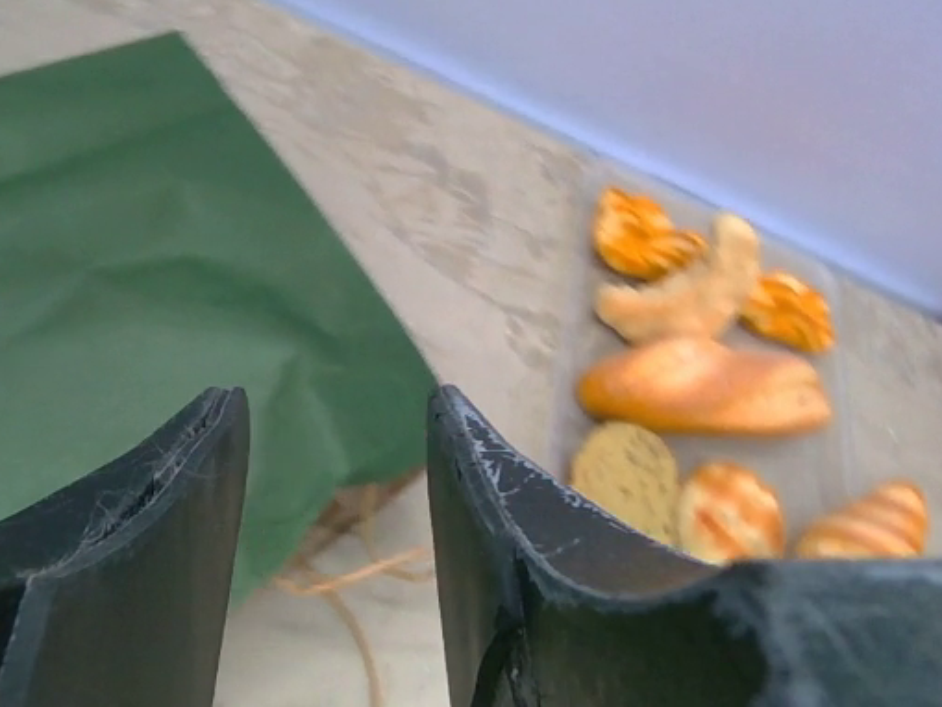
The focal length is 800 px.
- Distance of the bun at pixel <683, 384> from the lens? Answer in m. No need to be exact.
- 0.51 metres, roughly.
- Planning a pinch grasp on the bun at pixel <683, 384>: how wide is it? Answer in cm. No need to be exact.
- I'd put it at 7 centimetres.
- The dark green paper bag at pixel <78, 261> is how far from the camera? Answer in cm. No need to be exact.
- That's 35 centimetres.
